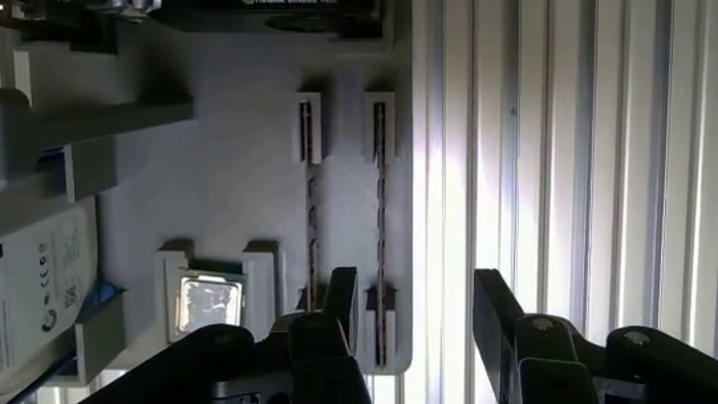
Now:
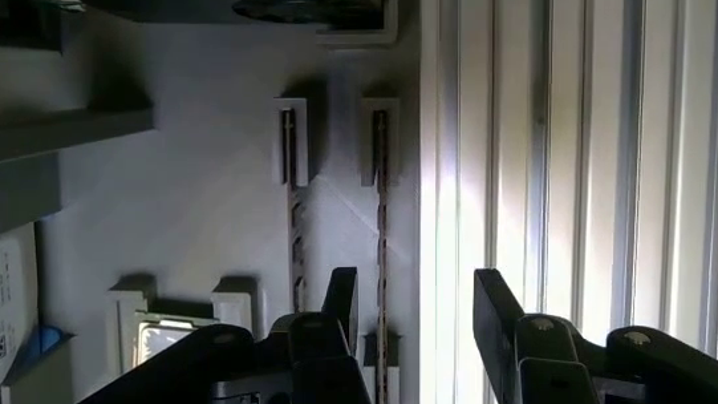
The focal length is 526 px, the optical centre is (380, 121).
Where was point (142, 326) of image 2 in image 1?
[184, 280]
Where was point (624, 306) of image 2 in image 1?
[582, 262]
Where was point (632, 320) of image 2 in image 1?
[589, 275]
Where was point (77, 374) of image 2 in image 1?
[128, 322]
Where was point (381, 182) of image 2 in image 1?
[380, 161]
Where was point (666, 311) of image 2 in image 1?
[617, 264]
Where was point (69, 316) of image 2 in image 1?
[122, 273]
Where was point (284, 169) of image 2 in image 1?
[302, 150]
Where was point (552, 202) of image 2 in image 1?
[522, 178]
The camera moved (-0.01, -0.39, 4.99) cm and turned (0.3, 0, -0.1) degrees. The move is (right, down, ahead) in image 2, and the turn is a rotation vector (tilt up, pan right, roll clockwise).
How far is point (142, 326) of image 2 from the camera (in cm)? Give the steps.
In image 1: (184, 280)
Lens distortion: small
With the camera's turn undone = (184, 280) rotated by (-0.3, 0, 0.1) degrees = (183, 283)
Disparity in y = 283 - 326 = -43 px
Pixels from centre = 283 - 121 = 162 px
Depth = (focal length * move down - pixels from centre * move ahead) / disparity = (526 * (-0.39) - 162 * 4.99) / (-43) = (-205.14 - 808.38) / (-43) = -1013.52 / (-43) = 23.6 cm
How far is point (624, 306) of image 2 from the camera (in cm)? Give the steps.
In image 1: (582, 262)
Lens distortion: small
With the camera's turn undone = (582, 262) rotated by (-0.3, 0, 0.1) degrees = (582, 265)
Disparity in x = 582 - 624 = -42 px
Pixels from centre = 582 - 380 = 202 px
Depth = (focal length * move right - pixels from centre * move ahead) / disparity = (526 * (-0.01) - 202 * 4.99) / (-42) = (-5.26 - 1007.98) / (-42) = -1013.24 / (-42) = 24.1 cm
